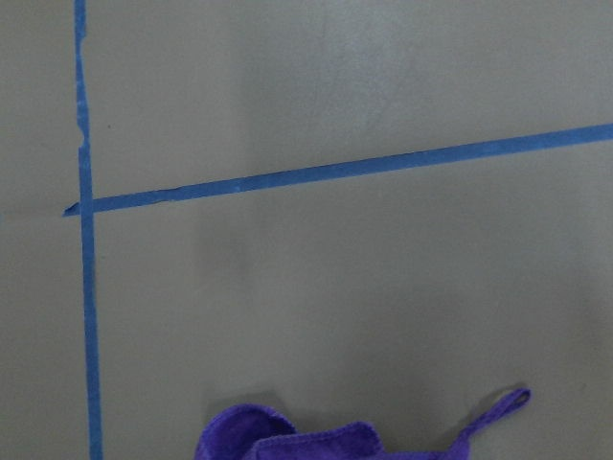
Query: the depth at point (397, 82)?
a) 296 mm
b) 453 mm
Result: a
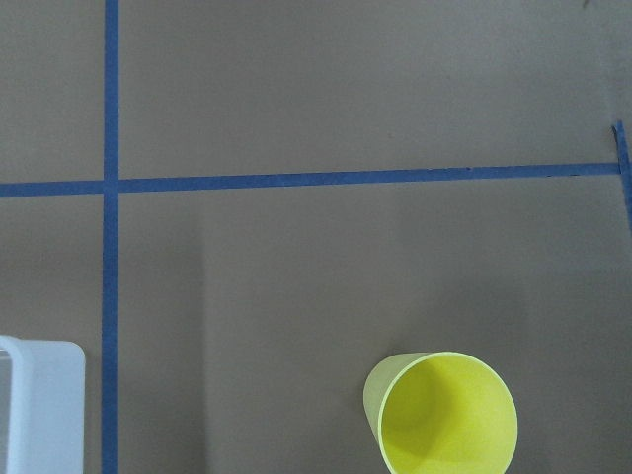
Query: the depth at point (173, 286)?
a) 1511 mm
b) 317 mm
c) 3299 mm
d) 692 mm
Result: b
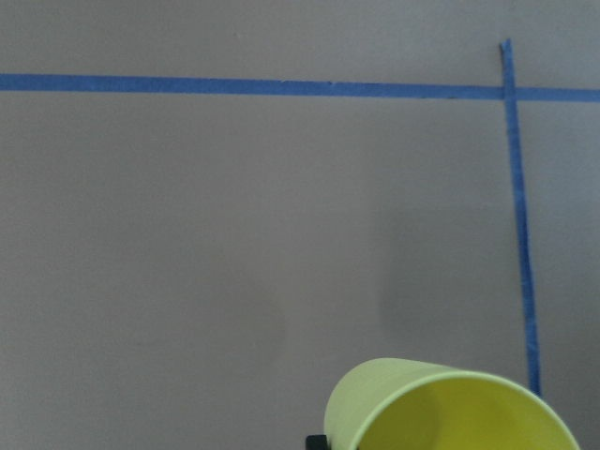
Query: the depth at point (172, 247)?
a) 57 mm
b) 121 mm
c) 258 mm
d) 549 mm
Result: c
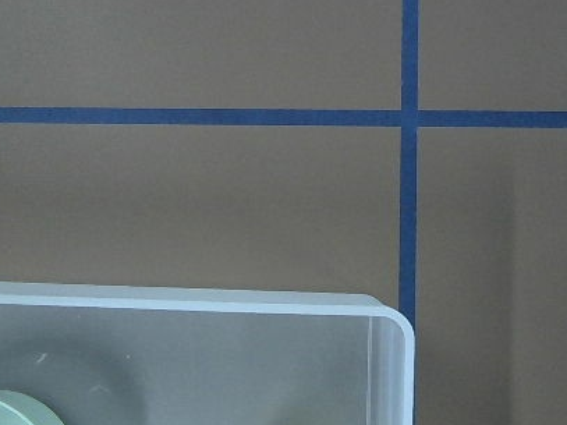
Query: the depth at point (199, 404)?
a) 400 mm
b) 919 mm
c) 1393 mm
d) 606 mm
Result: a
